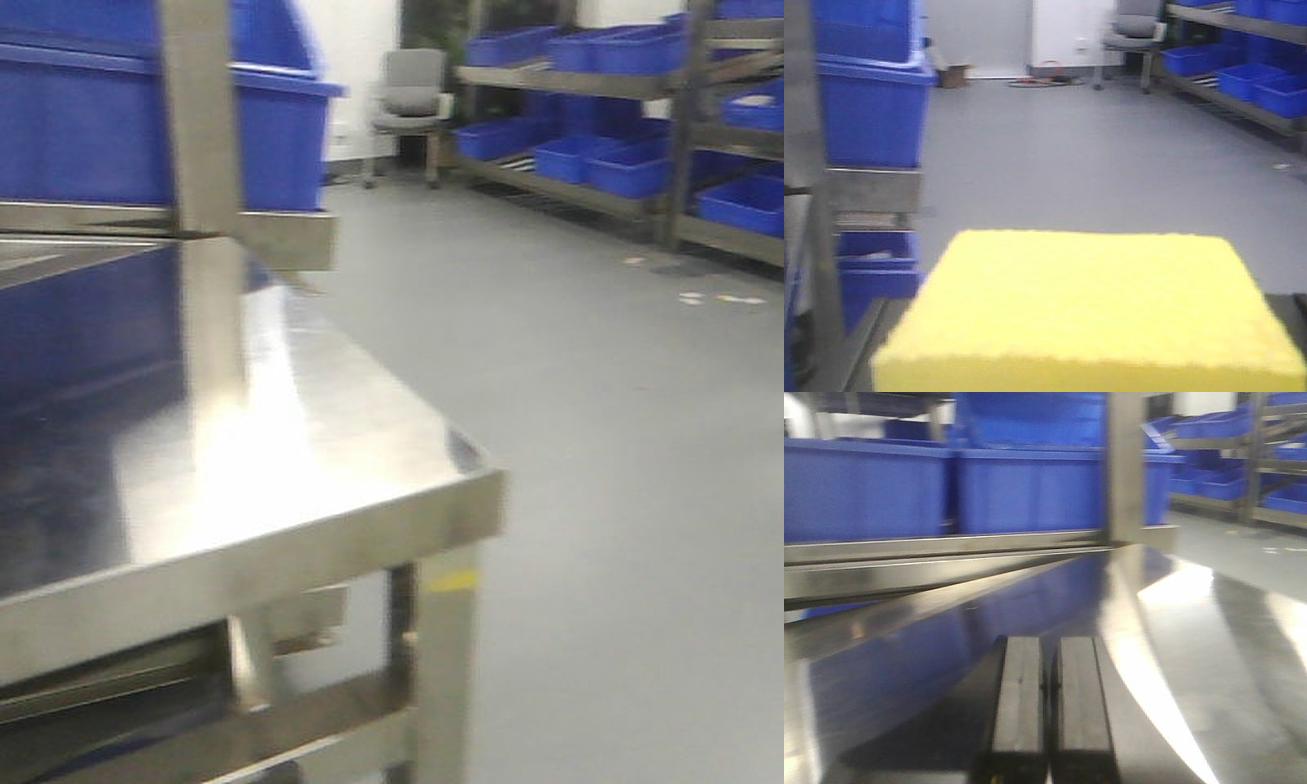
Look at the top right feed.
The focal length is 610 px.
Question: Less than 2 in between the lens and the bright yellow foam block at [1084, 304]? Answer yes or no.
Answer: no

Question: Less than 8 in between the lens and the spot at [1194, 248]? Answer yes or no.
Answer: yes

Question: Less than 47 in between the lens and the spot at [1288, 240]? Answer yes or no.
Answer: no

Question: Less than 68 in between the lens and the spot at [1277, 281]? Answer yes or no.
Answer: no

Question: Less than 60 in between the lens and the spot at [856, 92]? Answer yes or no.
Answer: yes

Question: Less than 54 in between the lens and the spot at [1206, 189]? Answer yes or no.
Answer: no

